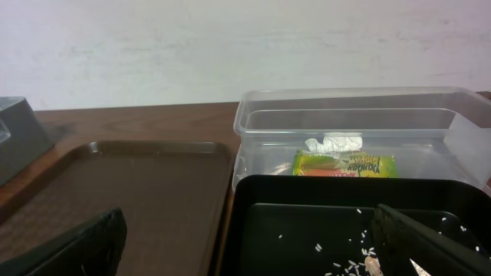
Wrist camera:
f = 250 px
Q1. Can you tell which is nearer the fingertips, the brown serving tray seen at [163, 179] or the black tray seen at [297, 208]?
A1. black tray

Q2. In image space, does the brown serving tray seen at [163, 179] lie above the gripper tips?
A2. yes

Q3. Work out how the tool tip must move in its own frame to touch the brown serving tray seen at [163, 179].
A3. 123 mm left / 144 mm down / 243 mm forward

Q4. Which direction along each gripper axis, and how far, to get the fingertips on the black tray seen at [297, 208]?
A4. 67 mm right / 141 mm down / 177 mm forward

